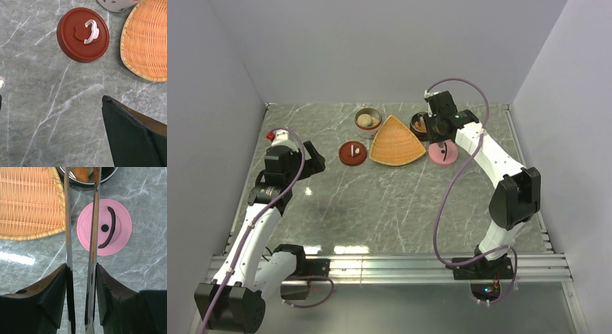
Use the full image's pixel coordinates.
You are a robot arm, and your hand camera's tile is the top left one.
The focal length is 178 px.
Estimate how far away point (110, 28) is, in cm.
41.0
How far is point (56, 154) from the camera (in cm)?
32.7
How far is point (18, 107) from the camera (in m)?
0.316
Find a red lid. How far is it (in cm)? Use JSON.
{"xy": [76, 40], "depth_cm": 35.9}
